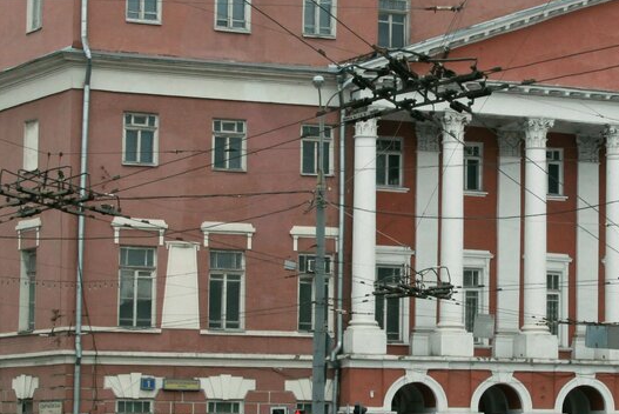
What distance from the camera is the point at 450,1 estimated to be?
54166 mm

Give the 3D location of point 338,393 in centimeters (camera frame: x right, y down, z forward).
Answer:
(86, 546, 4991)

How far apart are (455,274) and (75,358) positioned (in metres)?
11.5

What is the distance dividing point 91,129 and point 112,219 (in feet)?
8.61

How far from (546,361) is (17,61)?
18.4 meters

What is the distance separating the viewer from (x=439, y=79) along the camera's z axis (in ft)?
93.5

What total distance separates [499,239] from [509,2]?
306 inches

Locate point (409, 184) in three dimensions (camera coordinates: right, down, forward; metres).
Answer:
(3.11, -0.72, 53.06)

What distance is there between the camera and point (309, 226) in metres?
50.7

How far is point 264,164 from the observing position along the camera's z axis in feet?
166

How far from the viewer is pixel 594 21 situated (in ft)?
173

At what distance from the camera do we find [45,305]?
49749mm

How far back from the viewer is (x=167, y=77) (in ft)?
164

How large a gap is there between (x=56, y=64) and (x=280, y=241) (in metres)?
8.21

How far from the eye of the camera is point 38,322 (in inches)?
1973

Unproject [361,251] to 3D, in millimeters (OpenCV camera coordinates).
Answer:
(1536, 1309, 50610)

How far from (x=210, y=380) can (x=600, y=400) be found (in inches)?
492

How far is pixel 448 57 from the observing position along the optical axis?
166 ft
